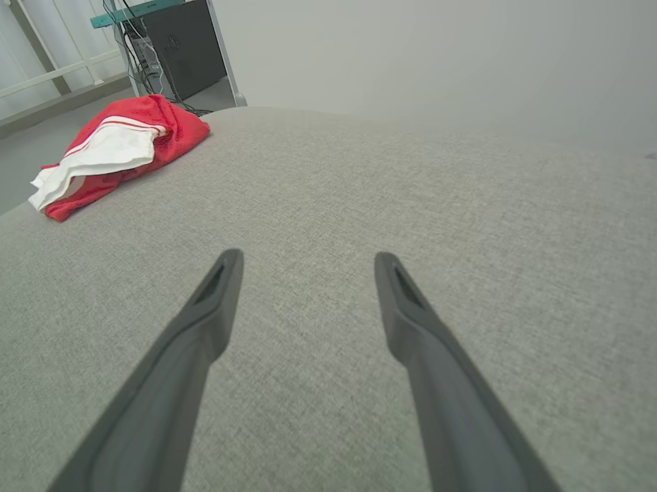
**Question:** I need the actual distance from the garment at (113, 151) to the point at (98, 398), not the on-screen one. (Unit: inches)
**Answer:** approximately 9.9 in

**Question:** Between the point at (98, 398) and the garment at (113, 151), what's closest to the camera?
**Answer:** the point at (98, 398)

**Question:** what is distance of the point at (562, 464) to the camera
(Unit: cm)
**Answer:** approximately 11.0 cm

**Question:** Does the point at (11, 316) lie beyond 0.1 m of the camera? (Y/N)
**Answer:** Y

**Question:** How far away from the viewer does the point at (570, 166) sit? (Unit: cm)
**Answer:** approximately 25.3 cm

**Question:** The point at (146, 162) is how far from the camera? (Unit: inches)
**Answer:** approximately 12.7 in

